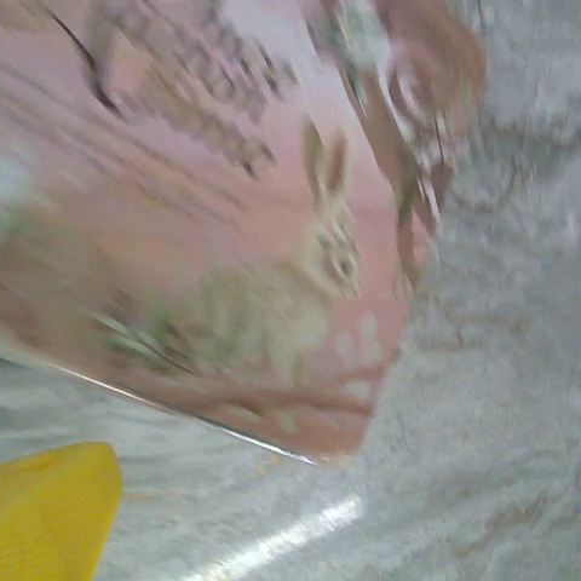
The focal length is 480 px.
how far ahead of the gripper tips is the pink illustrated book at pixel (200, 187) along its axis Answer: 0.061 metres
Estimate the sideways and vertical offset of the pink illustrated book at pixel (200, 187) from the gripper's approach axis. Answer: left by 0.040 metres / up by 0.040 metres
